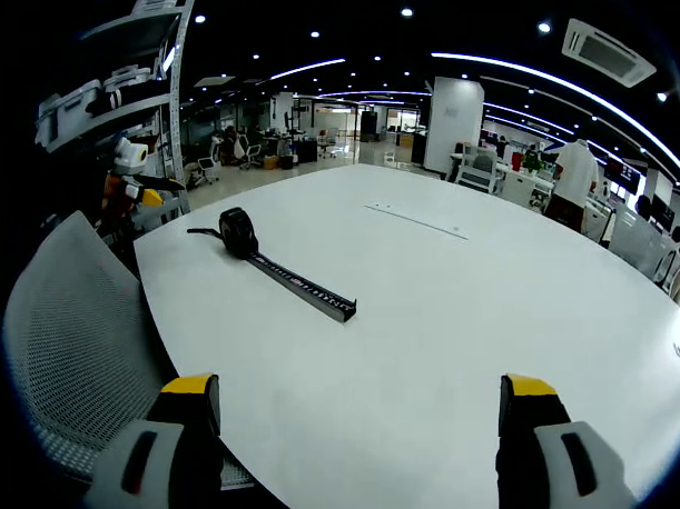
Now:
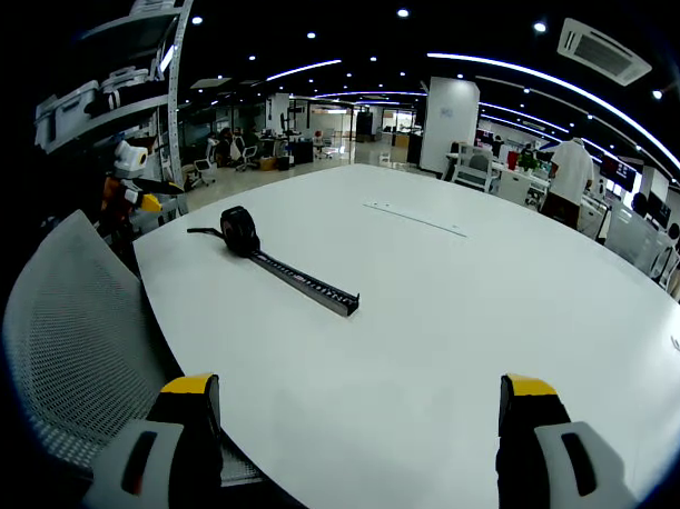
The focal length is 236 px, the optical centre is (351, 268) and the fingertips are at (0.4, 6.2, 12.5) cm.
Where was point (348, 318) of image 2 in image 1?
[344, 323]
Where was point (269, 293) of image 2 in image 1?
[267, 297]
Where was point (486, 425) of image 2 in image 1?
[486, 426]
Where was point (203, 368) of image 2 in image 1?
[200, 369]
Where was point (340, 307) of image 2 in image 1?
[336, 312]
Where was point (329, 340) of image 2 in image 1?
[327, 345]
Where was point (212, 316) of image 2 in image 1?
[209, 319]
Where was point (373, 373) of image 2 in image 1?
[369, 381]
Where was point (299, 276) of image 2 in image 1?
[297, 279]
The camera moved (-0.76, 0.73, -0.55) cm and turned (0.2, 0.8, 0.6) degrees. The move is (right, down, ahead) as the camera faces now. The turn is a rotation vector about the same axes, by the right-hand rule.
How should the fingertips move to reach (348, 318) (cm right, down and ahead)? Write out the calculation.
Match in image 1: (344, 323)
Lens distortion: small
Corrected for the turn = (344, 323) rotated by (-0.2, -0.8, -0.6) degrees = (341, 324)
Disparity in x = 341 - 348 = -7 px, too small to triangulate
Depth ≈ 31.1 cm
Right of the camera = (x - centre x) * depth / focal length = (348 - 351) * 31.1 / 236 = -0.4 cm
Down from the camera = (y - centre y) * depth / focal length = (318 - 268) * 31.1 / 236 = 6.6 cm
Offset = (right, down, depth) - fingertips = (-0.4, 6.6, 31.1) - (0.4, 6.2, 12.5) = (-0.8, 0.4, 18.6) cm
Would closing now pinch that exact spot? no
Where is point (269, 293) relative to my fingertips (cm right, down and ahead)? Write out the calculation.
Match in image 1: (267, 297)
Lens distortion: small
Corrected for the turn = (267, 297) rotated by (-0.2, -0.8, -0.6) degrees = (264, 299)
Disparity in y = 299 - 293 = 6 px, too small to triangulate
Depth ≈ 34.1 cm
Right of the camera ≈ -12.3 cm
Down from the camera ≈ 3.8 cm
Offset = (right, down, depth) - fingertips = (-12.3, 3.8, 34.1) - (0.4, 6.2, 12.5) = (-12.7, -2.4, 21.6) cm
Would closing now pinch that exact spot? no
